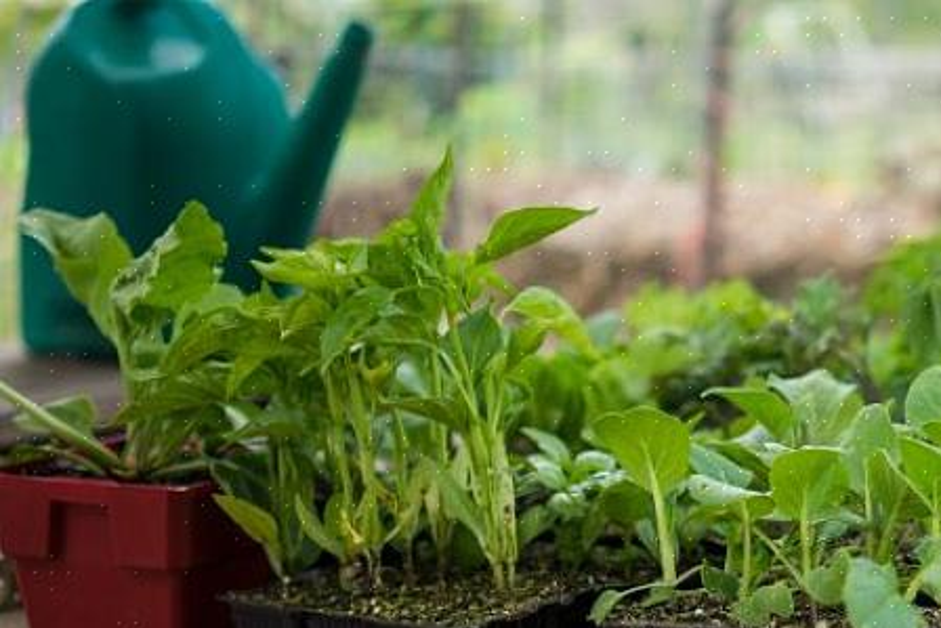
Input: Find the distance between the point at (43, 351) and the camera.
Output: 2.19 m.
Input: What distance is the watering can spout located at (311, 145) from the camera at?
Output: 2.01 m.
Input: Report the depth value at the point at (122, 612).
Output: 1.71 m.
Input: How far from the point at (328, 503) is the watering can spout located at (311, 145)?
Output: 0.43 m.
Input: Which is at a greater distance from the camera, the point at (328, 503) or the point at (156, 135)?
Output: The point at (156, 135).
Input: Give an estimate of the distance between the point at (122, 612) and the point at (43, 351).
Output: 0.54 m.
